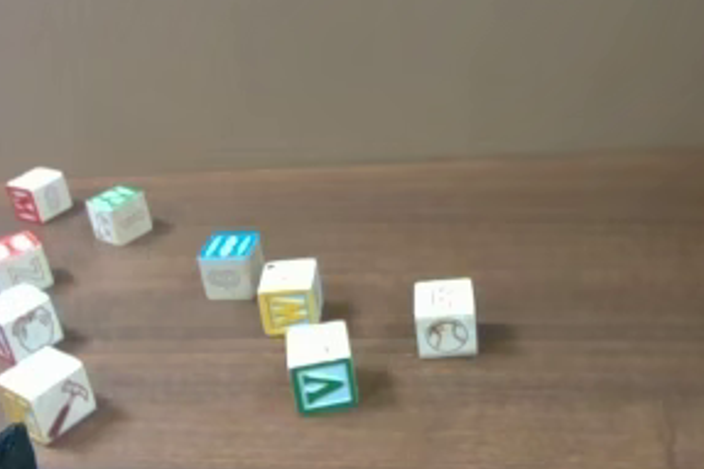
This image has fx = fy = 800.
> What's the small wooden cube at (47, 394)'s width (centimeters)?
4.0cm
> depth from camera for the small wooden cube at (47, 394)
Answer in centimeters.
36.8cm
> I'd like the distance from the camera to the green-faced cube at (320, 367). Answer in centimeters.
36.9cm
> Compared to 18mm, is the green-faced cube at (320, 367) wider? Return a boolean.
true
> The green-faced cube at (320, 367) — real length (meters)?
0.040m
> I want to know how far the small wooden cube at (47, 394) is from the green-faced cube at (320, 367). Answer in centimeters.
12.7cm
